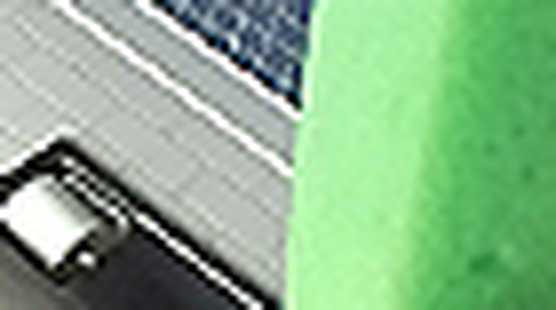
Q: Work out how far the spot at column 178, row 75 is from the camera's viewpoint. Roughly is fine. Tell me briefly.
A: I'd estimate 114 cm.
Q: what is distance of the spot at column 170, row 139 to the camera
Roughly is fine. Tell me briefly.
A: The spot at column 170, row 139 sits about 107 cm away.
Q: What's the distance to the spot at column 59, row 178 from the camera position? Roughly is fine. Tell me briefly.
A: Its depth is about 99 cm.
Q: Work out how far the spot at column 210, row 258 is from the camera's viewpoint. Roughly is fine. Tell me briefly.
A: Around 95 cm.
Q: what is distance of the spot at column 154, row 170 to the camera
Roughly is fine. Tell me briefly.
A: Looks like 103 cm.
